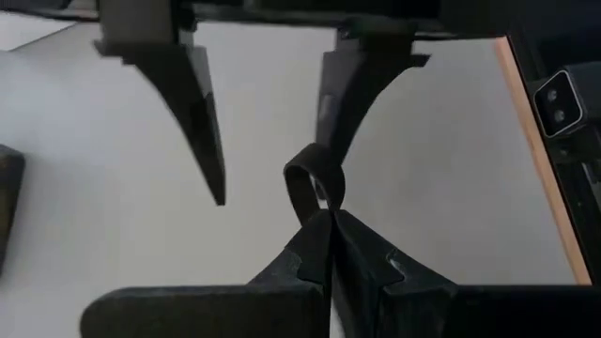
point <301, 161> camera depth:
4.9 inches
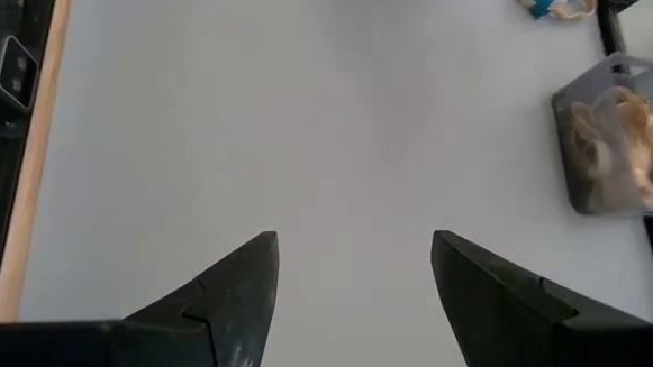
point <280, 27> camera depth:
15.3 inches
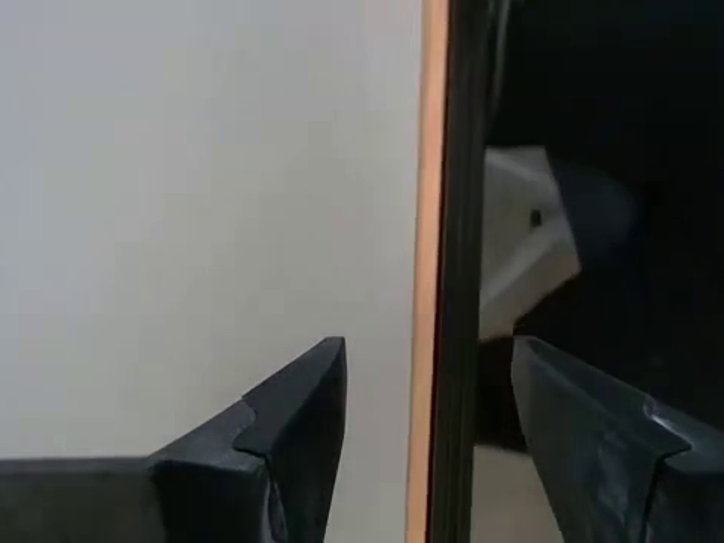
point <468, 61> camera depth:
9.0 inches
